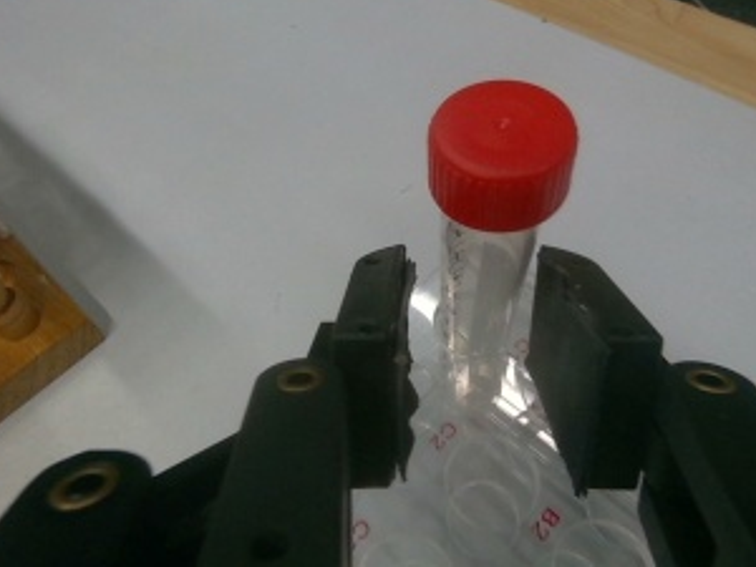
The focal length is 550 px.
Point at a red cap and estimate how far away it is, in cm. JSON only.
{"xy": [502, 127], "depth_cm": 7.4}
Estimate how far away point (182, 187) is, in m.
0.249
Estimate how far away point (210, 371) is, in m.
0.196
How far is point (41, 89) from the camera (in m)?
0.299
